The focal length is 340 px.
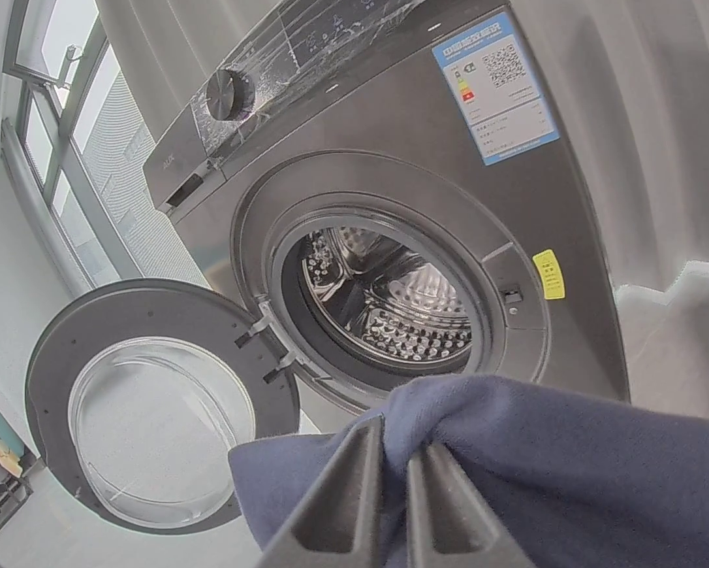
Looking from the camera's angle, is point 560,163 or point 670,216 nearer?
point 560,163

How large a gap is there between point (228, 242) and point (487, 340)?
0.400 metres

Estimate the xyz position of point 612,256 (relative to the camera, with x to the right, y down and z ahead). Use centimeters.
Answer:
(73.3, -6.2, 80.0)

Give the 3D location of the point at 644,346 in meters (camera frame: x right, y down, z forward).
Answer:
(0.703, 0.173, 0.654)

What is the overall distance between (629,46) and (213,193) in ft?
2.978

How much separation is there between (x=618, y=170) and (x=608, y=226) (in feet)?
0.572

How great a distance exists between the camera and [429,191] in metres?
0.321

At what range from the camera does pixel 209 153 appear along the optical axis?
0.412 m

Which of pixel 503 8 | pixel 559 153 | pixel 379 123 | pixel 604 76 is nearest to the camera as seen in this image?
pixel 503 8

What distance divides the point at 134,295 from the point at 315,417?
1.427 ft

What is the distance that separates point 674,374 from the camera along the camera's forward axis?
543mm

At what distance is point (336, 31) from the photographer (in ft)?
0.841

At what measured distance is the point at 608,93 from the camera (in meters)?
0.550

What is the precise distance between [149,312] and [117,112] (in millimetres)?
2089

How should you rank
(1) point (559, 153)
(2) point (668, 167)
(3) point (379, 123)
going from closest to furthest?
1. (1) point (559, 153)
2. (3) point (379, 123)
3. (2) point (668, 167)

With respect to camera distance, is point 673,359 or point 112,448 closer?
point 112,448

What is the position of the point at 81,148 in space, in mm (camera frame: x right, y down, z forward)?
(-2257, -1026, 2208)

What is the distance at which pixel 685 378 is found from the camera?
518 millimetres

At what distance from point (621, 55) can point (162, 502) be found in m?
1.281

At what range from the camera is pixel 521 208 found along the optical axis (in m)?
0.279

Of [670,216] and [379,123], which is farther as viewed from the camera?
[670,216]

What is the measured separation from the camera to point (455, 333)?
23.76 inches

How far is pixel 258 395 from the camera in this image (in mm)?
564
